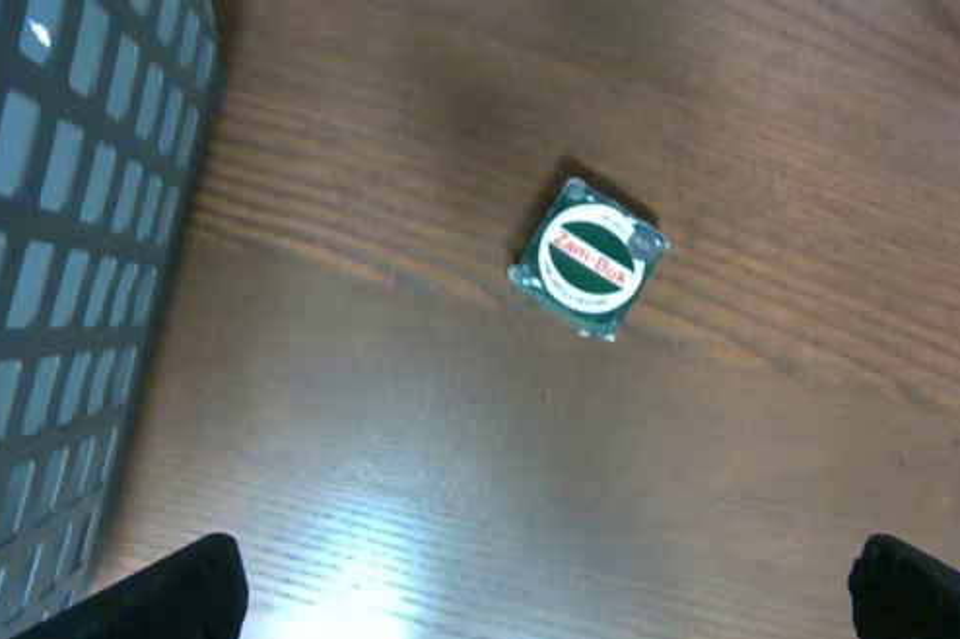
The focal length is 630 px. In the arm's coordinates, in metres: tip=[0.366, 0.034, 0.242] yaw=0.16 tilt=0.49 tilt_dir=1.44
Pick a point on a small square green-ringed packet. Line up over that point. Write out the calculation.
Small square green-ringed packet: pixel (583, 270)
Spot straight below the gripper: (471, 420)
Offset right in the image ≈ 0.055 m
Offset up in the image ≈ 0.079 m
Image right, in the arm's axes = (cos(yaw), sin(yaw)) = (cos(0.16), sin(0.16)) = (0.987, 0.159)
Image up, in the arm's axes = (-sin(yaw), cos(yaw)) = (-0.159, 0.987)
Move = offset right × image right + offset up × image up = 0.055 × (0.987, 0.159) + 0.079 × (-0.159, 0.987) = (0.042, 0.087) m
New position = tip + move = (0.366, 0.034) + (0.042, 0.087) = (0.408, 0.121) m
Length of the move = √(0.042² + 0.087²) = 0.097 m
Already lined up (within 0.02 m)? 0.097 ≥ 0.02, so no
